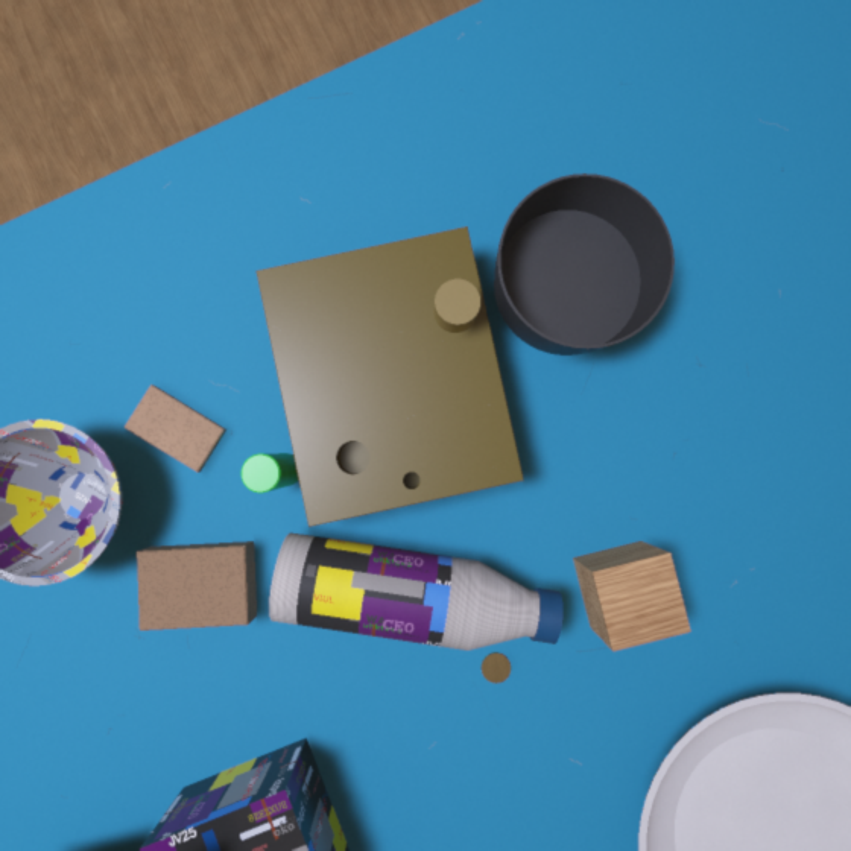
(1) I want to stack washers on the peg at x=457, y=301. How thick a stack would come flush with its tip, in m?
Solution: Approx. 0.02 m.
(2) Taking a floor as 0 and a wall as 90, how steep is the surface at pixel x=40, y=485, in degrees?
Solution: Approx. 52 deg.
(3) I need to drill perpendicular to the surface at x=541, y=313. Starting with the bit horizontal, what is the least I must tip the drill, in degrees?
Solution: Approx. 90 deg.
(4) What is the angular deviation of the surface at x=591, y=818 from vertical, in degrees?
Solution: Approx. 90 deg.
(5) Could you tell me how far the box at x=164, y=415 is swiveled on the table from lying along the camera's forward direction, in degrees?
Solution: Approx. 64 deg.
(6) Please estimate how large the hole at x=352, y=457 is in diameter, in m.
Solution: Approx. 0.02 m.
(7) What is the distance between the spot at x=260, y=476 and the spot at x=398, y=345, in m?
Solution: Approx. 0.10 m.
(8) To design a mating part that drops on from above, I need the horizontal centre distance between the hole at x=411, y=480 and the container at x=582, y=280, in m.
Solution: Approx. 0.16 m.
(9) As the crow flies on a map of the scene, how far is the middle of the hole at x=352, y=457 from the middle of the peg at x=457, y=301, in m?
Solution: Approx. 0.10 m.
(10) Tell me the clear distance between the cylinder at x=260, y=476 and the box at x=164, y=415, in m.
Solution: Approx. 0.03 m.
